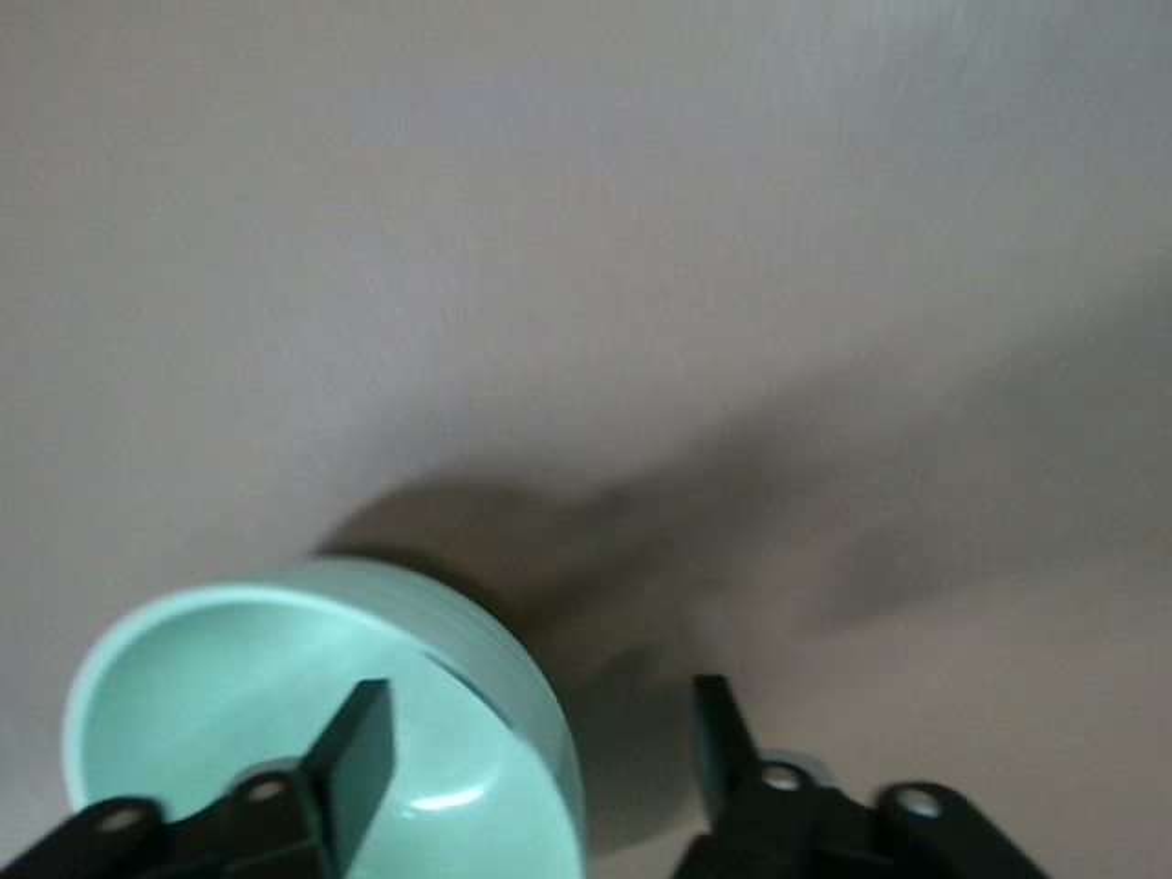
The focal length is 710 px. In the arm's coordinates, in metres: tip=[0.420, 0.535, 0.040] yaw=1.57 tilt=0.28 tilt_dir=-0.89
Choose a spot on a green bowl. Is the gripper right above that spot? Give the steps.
Green bowl: pixel (217, 678)
Spot straight below the gripper: (543, 700)
Error right in the image: about -0.094 m
Error up in the image: about -0.010 m (measured parallel to the ground, though from here the point appears above the landing spot)
Image right, in the arm's axes = (cos(yaw), sin(yaw)) = (cos(1.57), sin(1.57)) = (0.001, 1.000)
Image up, in the arm's axes = (-sin(yaw), cos(yaw)) = (-1.000, 0.001)
Move = error right * image right + error up * image up = -0.094 * (0.001, 1.000) + (-0.010) * (-1.000, 0.001) = (0.010, -0.094) m
Goal = tip + move = (0.420, 0.535) + (0.010, -0.094) = (0.430, 0.441) m
Length of the move = sqrt(0.010^2 + (-0.094)^2) = 0.095 m
Lined up (within 0.02 m)? 0.095 >= 0.02, so no
